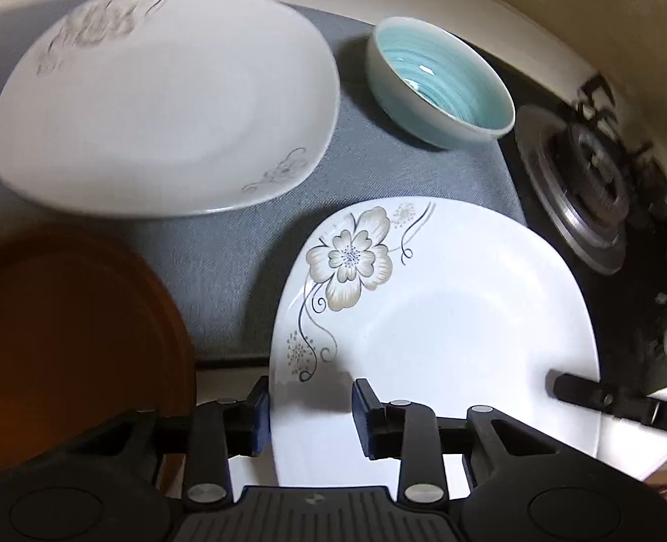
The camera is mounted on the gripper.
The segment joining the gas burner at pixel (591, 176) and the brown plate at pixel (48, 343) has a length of 424 mm.
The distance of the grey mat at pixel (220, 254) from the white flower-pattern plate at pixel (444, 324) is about 117 mm.
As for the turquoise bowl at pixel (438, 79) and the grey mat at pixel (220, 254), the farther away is the turquoise bowl.
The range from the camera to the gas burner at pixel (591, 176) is 285 mm.
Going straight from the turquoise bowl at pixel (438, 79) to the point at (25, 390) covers 343 mm.
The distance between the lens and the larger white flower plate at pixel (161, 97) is 184 mm.
